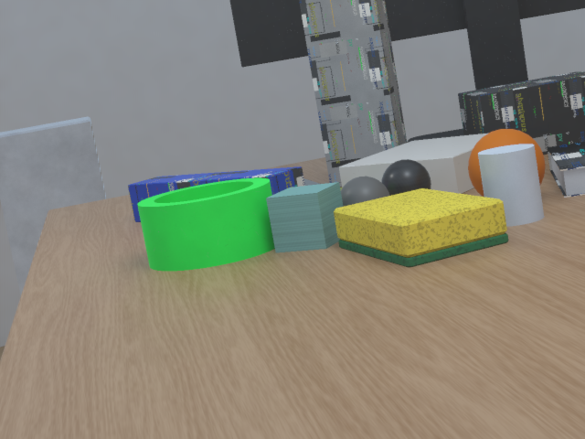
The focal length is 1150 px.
Question: whats closer to the camera the cube at column 304, row 217 or the sponge at column 421, row 226
Answer: the sponge

Question: which is nearer, point column 276, row 266 or point column 338, row 339
Answer: point column 338, row 339

Question: depth check: point column 436, row 262 vs point column 463, row 19, which is farther
Answer: point column 463, row 19

Question: How much distance separates the camera from the cylinder at column 513, row 181? Report lengths in centimetres. No need to be exact.
Answer: around 77 cm

Question: quick q: point column 305, row 87 under 900 cm from the cam? Return a boolean.
Answer: true

Question: From point column 463, row 19, how far is the cube at column 304, row 217? Report lengths in centimetres. No need to be exact.
Answer: around 52 cm

